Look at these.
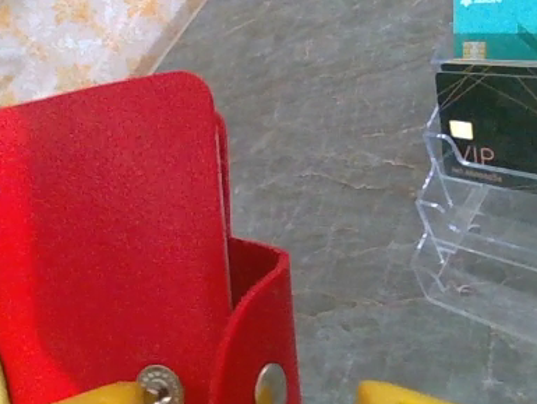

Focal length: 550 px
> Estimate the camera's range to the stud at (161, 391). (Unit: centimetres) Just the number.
9.1
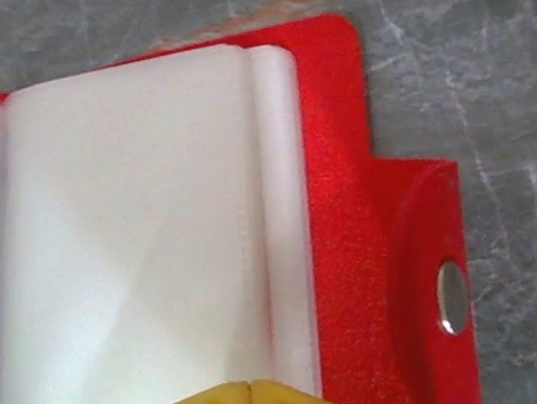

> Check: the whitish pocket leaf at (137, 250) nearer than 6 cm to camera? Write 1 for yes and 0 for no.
0
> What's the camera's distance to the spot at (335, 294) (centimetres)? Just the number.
9.8
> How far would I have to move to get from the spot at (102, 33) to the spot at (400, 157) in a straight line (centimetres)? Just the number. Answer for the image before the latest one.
47.9
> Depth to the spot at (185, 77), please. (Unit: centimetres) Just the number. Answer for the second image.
10.7
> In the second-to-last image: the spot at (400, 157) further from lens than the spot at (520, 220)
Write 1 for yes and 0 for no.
1
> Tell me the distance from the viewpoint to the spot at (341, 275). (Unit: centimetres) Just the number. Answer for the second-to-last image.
33.4
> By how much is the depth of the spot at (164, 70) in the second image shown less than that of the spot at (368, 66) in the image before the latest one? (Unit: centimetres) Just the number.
31.8
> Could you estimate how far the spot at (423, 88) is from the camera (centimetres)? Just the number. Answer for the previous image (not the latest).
38.1
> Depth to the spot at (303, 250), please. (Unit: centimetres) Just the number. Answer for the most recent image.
10.0
